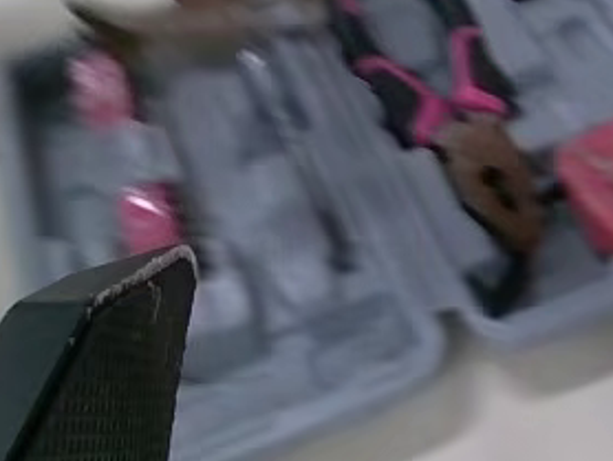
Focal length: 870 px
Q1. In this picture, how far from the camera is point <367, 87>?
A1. roughly 331 millimetres

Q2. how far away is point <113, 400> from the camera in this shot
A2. roughly 79 millimetres

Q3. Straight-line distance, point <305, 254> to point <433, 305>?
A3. roughly 48 millimetres

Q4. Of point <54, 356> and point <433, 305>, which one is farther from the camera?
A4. point <433, 305>

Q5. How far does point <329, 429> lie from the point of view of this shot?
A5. roughly 258 millimetres

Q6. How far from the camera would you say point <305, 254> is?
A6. roughly 290 millimetres

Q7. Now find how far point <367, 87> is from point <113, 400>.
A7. roughly 265 millimetres

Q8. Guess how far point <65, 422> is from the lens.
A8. roughly 70 millimetres

